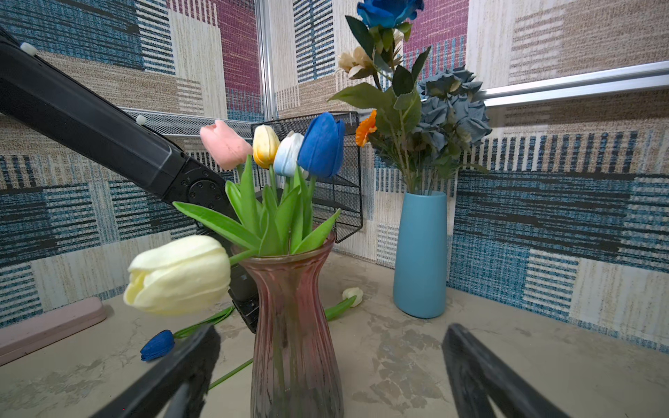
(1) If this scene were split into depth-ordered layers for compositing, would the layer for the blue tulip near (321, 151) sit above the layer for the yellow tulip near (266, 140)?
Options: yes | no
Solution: yes
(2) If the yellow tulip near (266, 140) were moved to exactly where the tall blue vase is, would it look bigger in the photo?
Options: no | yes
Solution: no
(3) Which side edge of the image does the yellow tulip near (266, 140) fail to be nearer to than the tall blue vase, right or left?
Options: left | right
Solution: right
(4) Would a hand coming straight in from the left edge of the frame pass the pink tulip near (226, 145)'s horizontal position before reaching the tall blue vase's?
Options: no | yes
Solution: yes
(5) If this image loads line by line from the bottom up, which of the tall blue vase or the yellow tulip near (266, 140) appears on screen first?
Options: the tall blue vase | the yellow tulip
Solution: the tall blue vase
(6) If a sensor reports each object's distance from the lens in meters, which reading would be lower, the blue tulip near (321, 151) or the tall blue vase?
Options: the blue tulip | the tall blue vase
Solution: the blue tulip
